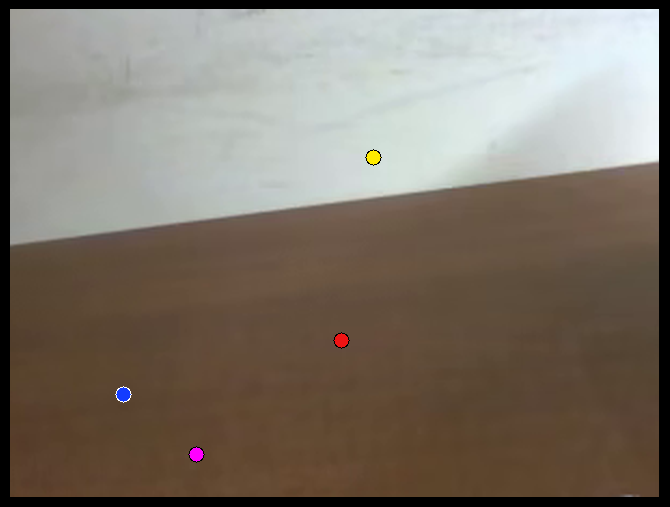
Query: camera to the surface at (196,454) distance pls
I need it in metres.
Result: Approx. 0.354 m.
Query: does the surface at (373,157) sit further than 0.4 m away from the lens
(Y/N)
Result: Y.
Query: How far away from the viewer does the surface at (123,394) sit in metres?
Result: Approx. 0.407 m.
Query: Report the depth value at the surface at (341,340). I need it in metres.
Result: Approx. 0.433 m.
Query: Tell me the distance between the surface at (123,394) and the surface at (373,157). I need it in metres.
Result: Approx. 0.304 m.
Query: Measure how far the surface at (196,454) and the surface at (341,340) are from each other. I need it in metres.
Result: Approx. 0.120 m.
